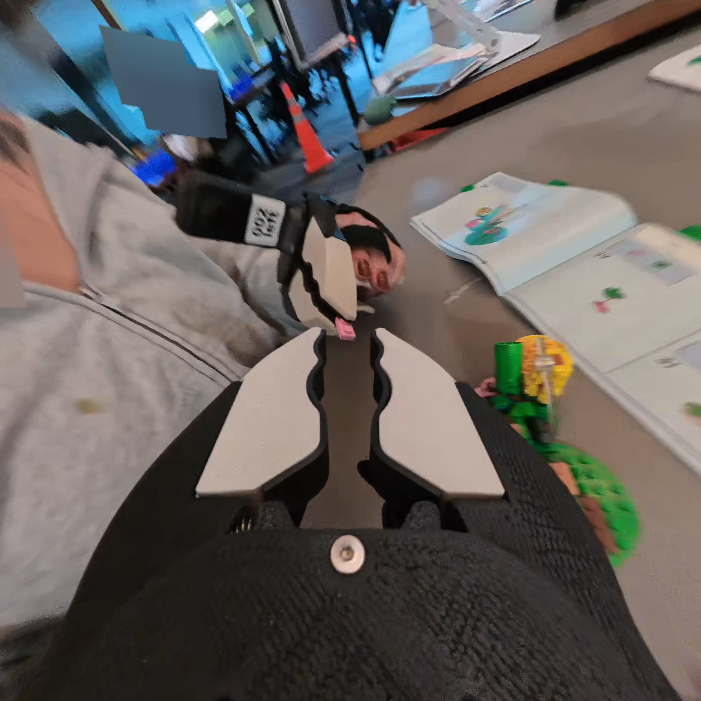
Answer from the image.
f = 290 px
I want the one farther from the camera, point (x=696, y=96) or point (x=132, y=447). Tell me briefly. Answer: point (x=696, y=96)
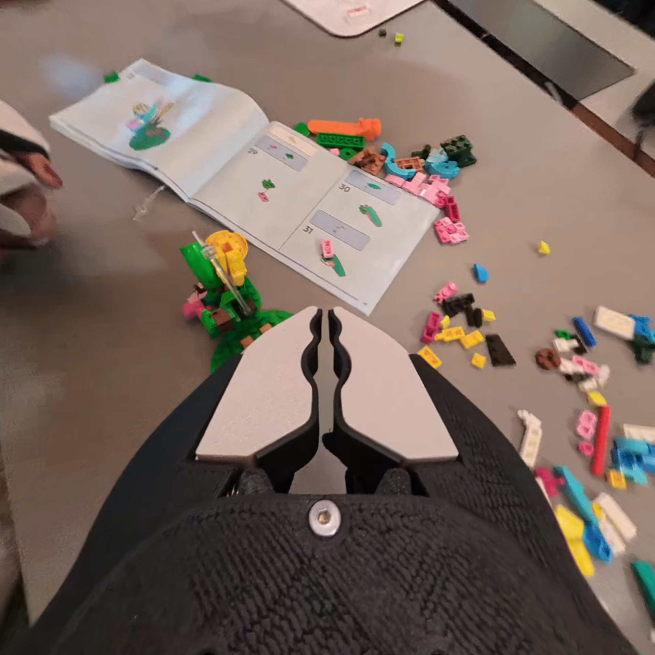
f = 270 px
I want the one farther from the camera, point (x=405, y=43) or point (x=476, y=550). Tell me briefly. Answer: point (x=405, y=43)
